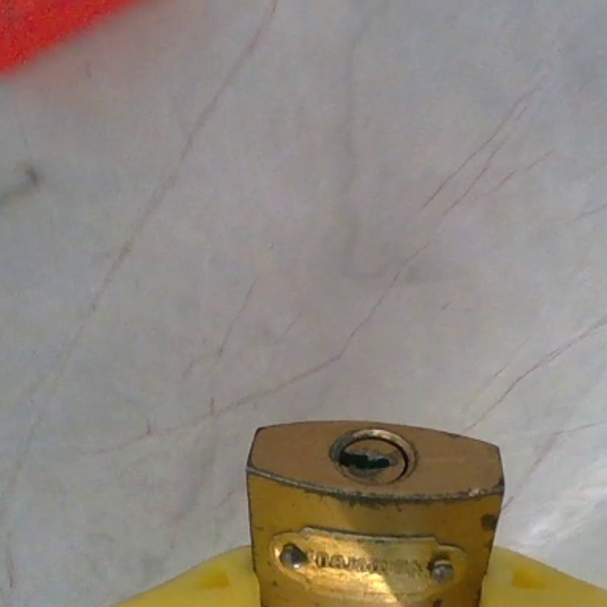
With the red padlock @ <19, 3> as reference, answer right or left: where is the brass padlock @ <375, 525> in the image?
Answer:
right
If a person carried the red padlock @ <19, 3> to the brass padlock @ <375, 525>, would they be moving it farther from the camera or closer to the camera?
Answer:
closer
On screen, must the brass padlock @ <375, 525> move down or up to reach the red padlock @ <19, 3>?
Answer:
up
